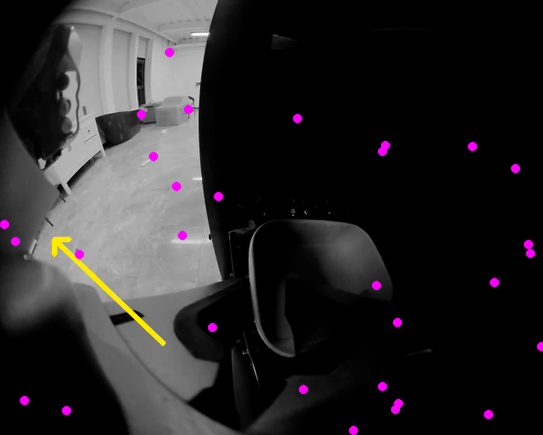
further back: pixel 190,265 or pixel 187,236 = pixel 187,236
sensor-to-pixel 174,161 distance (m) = 1.340
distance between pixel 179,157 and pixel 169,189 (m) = 0.668
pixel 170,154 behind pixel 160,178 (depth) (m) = 0.328
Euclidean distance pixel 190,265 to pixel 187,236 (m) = 0.227
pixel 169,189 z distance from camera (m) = 1.053
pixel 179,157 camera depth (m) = 1.418
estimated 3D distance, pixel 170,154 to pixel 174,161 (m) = 0.279
